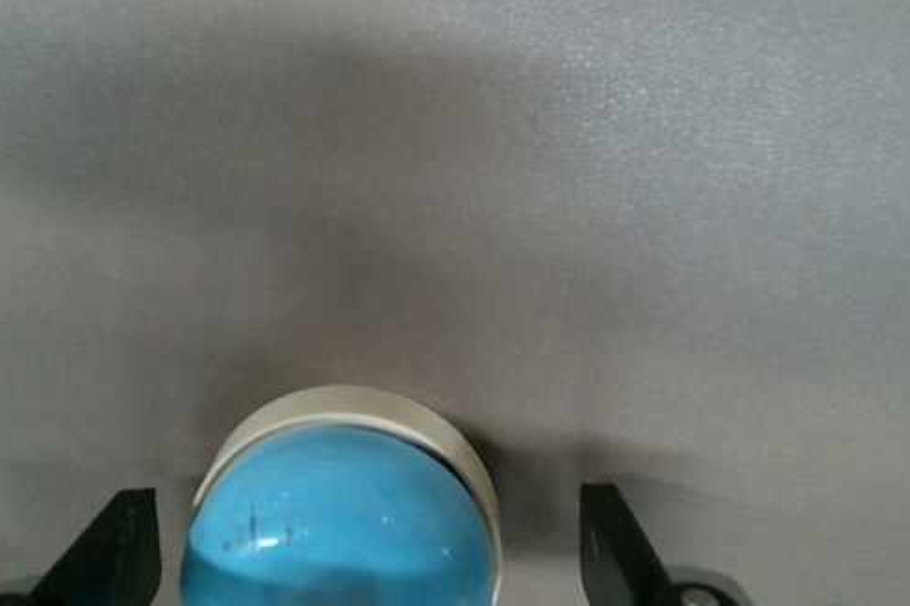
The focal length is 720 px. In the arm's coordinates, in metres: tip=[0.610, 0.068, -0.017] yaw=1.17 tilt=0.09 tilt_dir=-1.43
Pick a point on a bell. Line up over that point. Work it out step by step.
Bell: pixel (341, 523)
Going straight down, the gripper lands at: (368, 499)
Error right in the image ≈ 0.001 m
Error up in the image ≈ 0.018 m, after correcting for the viewing angle (in raw pixels, the point is below the landing spot)
Image right, in the arm's axes = (cos(yaw), sin(yaw)) = (cos(1.17), sin(1.17)) = (0.390, 0.921)
Image up, in the arm's axes = (-sin(yaw), cos(yaw)) = (-0.921, 0.390)
Move = error right × image right + error up × image up = 0.001 × (0.390, 0.921) + 0.018 × (-0.921, 0.390) = (-0.016, 0.008) m
Goal = tip + move = (0.610, 0.068) + (-0.016, 0.008) = (0.594, 0.076) m
Distance to move = √((-0.016)² + 0.008²) = 0.018 m
Lined up before moving (within 0.02 m)? 0.018 < 0.02, so yes
